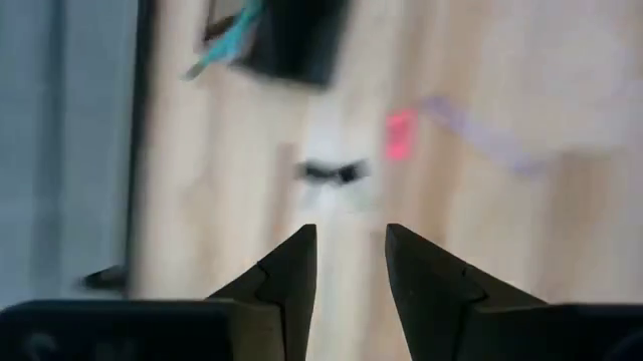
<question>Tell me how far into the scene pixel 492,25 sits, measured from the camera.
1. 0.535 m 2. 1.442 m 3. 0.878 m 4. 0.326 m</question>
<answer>4.</answer>
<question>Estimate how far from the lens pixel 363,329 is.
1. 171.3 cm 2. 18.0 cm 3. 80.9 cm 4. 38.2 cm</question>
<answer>4.</answer>
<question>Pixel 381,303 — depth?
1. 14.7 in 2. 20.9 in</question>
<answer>1.</answer>
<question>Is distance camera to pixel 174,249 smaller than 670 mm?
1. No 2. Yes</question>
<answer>2.</answer>
